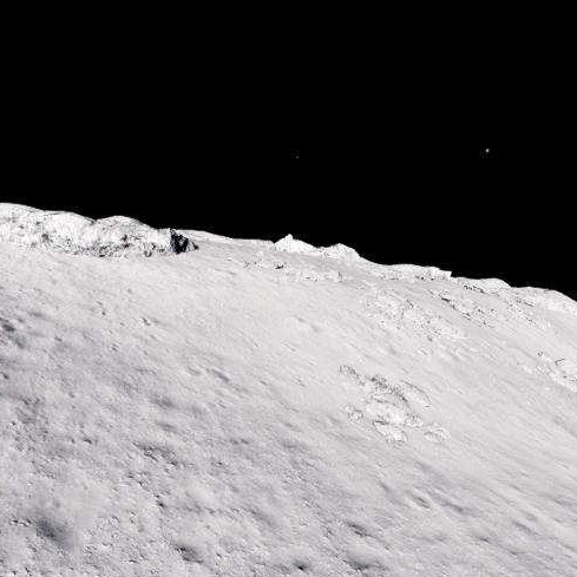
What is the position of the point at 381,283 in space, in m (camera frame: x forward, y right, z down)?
(34.36, 8.65, -0.33)

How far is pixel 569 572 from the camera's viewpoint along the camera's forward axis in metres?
9.00

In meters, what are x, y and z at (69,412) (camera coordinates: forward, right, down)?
(10.22, -5.81, 3.33)

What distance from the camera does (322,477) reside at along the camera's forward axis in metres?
10.5

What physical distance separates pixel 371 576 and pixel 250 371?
9.21m

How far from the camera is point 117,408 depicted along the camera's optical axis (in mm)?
10989

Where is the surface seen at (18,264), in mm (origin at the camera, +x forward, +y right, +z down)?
(21181, -14387, -1170)

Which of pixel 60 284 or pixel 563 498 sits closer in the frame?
pixel 563 498

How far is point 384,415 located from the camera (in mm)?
14603

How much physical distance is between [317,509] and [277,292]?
59.0 feet

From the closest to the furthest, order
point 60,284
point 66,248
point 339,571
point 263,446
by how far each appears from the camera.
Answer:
1. point 339,571
2. point 263,446
3. point 60,284
4. point 66,248

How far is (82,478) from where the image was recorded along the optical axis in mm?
8097

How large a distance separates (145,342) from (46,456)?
7.43 meters

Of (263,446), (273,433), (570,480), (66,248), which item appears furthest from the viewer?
(66,248)

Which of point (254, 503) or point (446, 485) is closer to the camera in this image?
point (254, 503)

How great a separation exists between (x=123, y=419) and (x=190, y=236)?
1138 inches

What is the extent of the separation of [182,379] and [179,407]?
187cm

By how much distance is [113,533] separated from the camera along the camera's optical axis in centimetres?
701

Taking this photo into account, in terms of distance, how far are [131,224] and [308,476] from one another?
139 feet

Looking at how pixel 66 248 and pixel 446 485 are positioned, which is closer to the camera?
pixel 446 485

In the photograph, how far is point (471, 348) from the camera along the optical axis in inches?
968

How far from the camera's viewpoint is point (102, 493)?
7.85 metres

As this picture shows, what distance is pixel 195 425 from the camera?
36.9 feet
